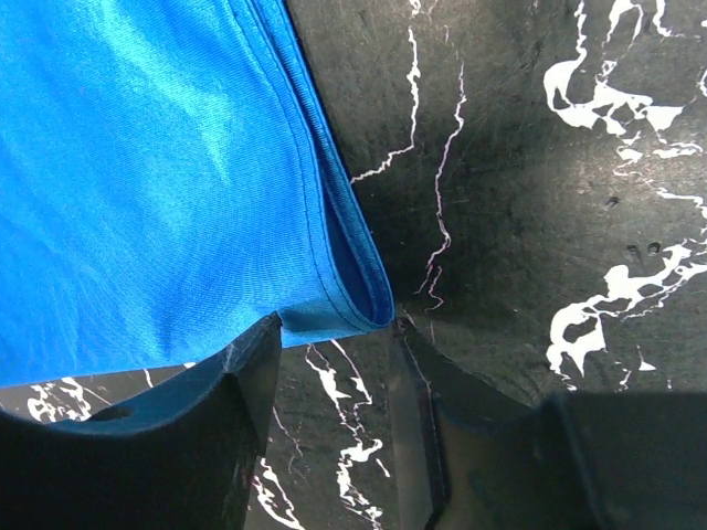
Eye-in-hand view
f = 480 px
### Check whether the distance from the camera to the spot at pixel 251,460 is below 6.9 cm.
no

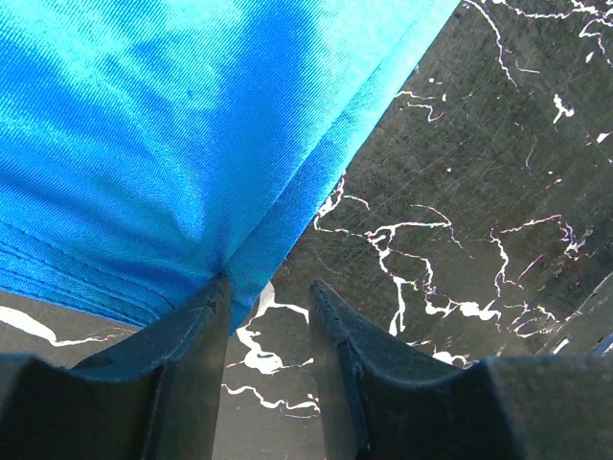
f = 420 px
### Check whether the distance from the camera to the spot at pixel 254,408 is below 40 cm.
yes

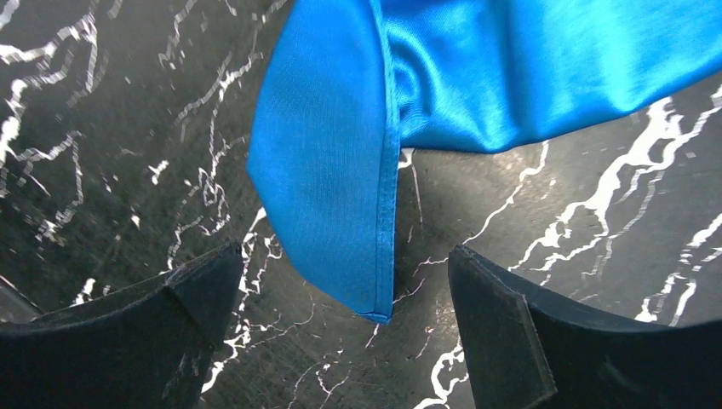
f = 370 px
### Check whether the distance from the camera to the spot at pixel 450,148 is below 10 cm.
no

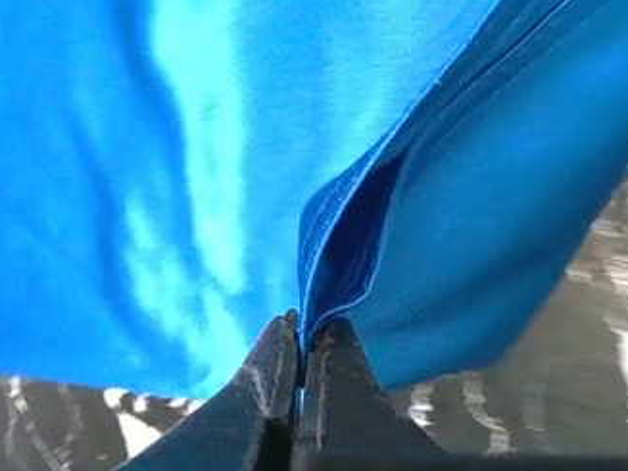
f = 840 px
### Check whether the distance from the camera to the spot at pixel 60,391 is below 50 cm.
yes

